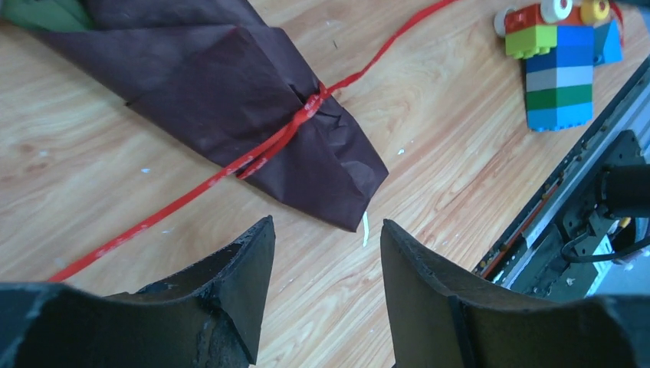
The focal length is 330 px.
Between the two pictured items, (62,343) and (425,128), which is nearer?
(62,343)

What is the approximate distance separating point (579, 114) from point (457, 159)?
15.1 cm

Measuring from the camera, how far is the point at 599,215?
0.40 metres

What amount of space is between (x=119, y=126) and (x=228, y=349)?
176 mm

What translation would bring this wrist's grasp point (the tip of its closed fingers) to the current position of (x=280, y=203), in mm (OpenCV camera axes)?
(-35, -6, 89)

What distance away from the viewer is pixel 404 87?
28.9 cm

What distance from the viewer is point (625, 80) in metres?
0.45

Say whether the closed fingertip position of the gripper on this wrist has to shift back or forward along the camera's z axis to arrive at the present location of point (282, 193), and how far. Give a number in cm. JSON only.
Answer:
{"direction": "forward", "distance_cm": 7.1}

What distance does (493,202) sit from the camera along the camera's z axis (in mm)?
331

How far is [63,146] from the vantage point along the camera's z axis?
0.610 feet

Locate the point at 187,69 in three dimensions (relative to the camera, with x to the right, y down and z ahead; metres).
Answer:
(-0.076, -0.062, 0.174)

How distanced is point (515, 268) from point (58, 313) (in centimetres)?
38.8

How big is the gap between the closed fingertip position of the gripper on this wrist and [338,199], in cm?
7.4

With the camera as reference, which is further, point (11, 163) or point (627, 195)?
point (627, 195)

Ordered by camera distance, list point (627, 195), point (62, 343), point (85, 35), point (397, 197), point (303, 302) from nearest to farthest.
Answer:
point (62, 343) < point (85, 35) < point (303, 302) < point (397, 197) < point (627, 195)

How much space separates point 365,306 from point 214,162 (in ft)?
0.53

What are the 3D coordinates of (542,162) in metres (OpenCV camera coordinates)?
(0.236, -0.028, 0.367)

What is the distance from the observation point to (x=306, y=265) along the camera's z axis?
24.5 cm

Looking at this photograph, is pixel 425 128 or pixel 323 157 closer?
pixel 323 157

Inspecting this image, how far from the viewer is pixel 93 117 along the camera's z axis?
193 mm

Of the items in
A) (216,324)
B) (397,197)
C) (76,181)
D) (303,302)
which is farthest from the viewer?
(397,197)

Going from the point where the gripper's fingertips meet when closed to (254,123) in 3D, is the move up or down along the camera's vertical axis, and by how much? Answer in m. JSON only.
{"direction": "up", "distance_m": 0.055}

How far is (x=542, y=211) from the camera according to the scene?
368 mm

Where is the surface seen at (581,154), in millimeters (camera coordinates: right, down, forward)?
(310, -41, 406)

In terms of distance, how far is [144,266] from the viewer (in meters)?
0.20

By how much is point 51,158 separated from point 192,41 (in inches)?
4.11
